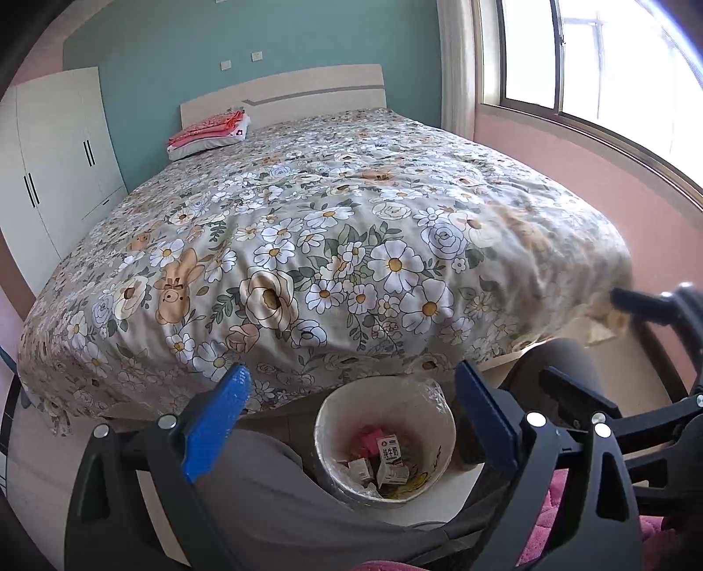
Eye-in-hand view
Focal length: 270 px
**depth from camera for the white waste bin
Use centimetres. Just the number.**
53.1

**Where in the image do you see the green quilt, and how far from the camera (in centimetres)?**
green quilt not found

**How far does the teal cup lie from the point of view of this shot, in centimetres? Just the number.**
can't see any teal cup

